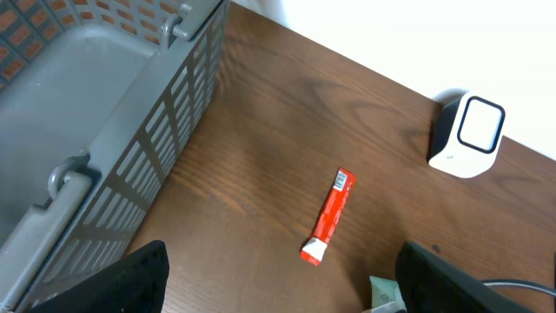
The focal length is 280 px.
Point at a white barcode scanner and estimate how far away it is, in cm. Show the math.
Position in the image: (470, 123)
Edge pixels: (454, 175), (480, 97)
Size in the image = √((480 - 454)² + (175 - 97)²) = 82 px
Real size ≈ 13.8 cm
Depth = focal length × real size / size in the image = 280 × 13.8 / 82 = 47.1 cm
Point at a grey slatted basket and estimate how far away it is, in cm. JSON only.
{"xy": [109, 61], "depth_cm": 42.3}
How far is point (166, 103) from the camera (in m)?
0.217
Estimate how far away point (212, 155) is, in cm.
43.0
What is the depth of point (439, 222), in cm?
47.0
